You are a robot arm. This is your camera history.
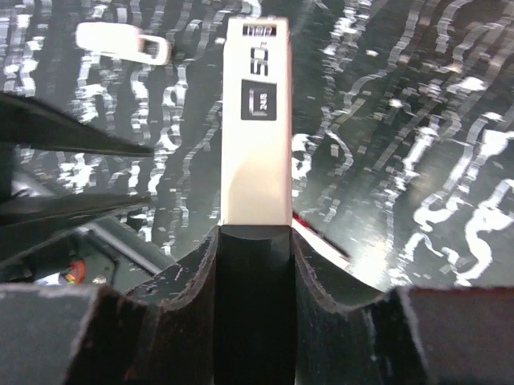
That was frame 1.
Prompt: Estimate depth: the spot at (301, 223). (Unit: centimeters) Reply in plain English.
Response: Close to 31.1 centimeters.

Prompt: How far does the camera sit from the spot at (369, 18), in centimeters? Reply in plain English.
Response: Approximately 26.9 centimeters.

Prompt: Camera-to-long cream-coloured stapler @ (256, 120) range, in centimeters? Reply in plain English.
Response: The camera is 13.7 centimeters from the long cream-coloured stapler @ (256, 120).

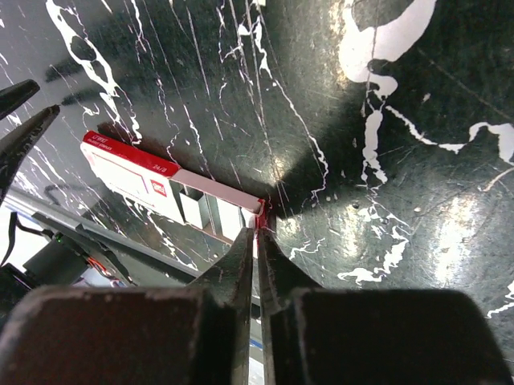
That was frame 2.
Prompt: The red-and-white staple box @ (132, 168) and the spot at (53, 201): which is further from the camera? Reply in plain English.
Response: It's the spot at (53, 201).

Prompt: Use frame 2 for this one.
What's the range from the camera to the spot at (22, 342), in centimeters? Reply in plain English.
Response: Roughly 3.1 centimeters from the viewpoint.

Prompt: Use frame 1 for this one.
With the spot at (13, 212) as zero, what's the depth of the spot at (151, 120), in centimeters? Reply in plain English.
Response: 23.3 centimeters.

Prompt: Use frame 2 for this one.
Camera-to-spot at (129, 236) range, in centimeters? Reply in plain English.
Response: Looks like 30.5 centimeters.

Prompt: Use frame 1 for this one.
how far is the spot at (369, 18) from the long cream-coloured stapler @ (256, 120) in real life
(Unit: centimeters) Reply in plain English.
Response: Looks like 20.3 centimeters.

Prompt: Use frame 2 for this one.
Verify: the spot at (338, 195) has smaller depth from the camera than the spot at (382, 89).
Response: no

